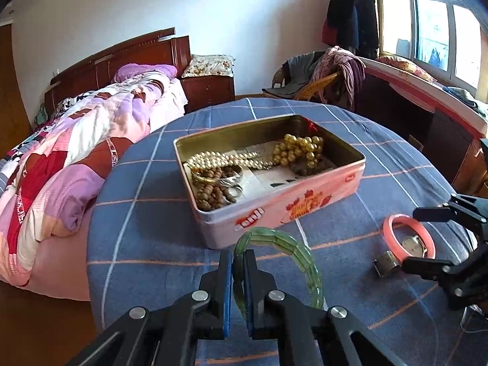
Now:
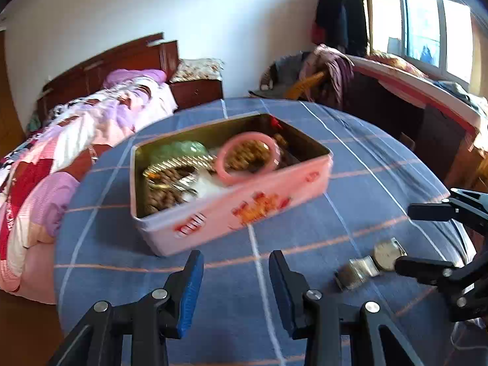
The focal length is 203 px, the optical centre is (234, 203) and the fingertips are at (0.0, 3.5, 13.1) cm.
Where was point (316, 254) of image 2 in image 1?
[355, 246]
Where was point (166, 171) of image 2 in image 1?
[212, 167]
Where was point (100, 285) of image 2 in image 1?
[152, 281]
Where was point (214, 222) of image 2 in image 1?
[269, 217]
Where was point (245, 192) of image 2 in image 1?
[298, 190]
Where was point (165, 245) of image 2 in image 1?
[222, 238]
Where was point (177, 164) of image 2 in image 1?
[223, 161]
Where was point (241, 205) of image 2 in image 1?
[294, 201]
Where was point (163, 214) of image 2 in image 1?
[226, 208]
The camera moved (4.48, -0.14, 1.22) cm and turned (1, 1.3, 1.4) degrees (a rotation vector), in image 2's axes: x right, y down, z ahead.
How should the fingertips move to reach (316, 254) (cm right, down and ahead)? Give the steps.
Match in image 1: (355, 246)
Lens distortion: too large to triangulate
Estimated depth ≈ 15.7 cm
Right of the camera ≈ 6.8 cm
Down from the camera ≈ 4.3 cm
From the fingertips = (right, down, depth) - fingertips = (6.8, 4.3, 15.7) - (0.0, 3.5, 13.1) = (6.8, 0.8, 2.6) cm
Between the fingers? no
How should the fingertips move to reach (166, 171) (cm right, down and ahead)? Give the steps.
Match in image 1: (212, 167)
Lens distortion: small
Without the rotation = (212, 167) rotated by (-1, -1.3, -1.4) degrees = (207, 171)
Shift in x = 207 - 166 = 41 px
Pixels from centre = 207 - 234 = -27 px
Depth = (focal length * move right - pixels from centre * move ahead) / shift = (203 * 4.48 - (-27) * 1.22) / 41 = (909.44 - (-32.94)) / 41 = 942.38 / 41 = 23.0 cm
Right of the camera ≈ -8.2 cm
Down from the camera ≈ -3.8 cm
From the fingertips = (right, down, depth) - fingertips = (-8.2, -3.8, 23.0) - (0.0, 3.5, 13.1) = (-8.2, -7.3, 9.9) cm
Between the fingers? no
